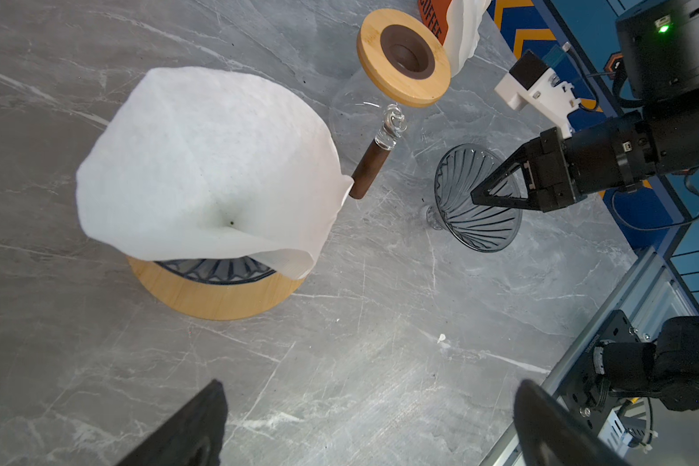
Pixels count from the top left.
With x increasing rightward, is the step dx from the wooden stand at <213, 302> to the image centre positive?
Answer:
Yes
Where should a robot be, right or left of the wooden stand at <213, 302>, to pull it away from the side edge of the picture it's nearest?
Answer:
Right
